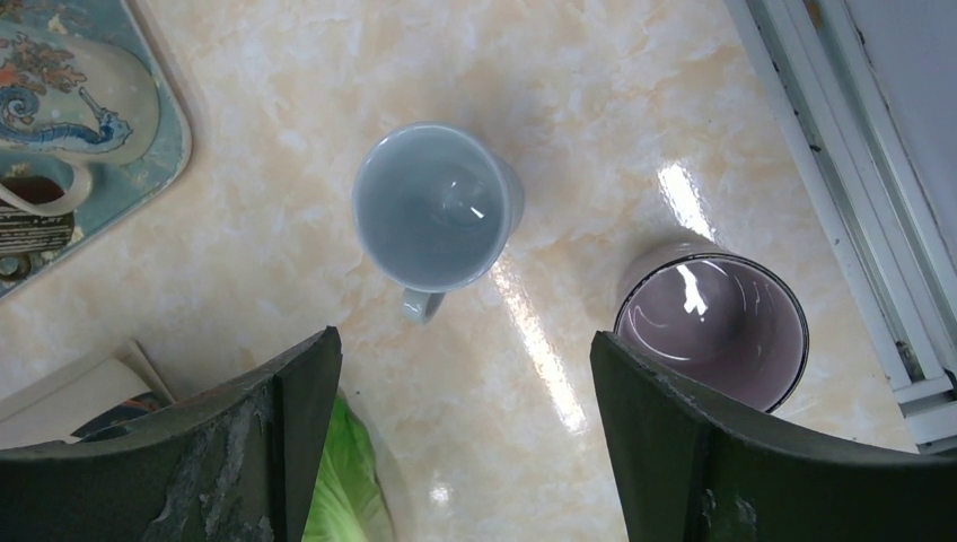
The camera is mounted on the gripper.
Which direction, right or left, in the image should the light blue mug seen at 437,209 be carried to place it onto the purple mug seen at 713,328? right
For a grab at the centre of this view, which way should the robot correct to get the purple mug seen at 713,328, right or left? right
Measuring in pixels up from the bottom edge of the photo, is the light blue mug seen at 437,209 at a greater height than the purple mug seen at 713,328? yes
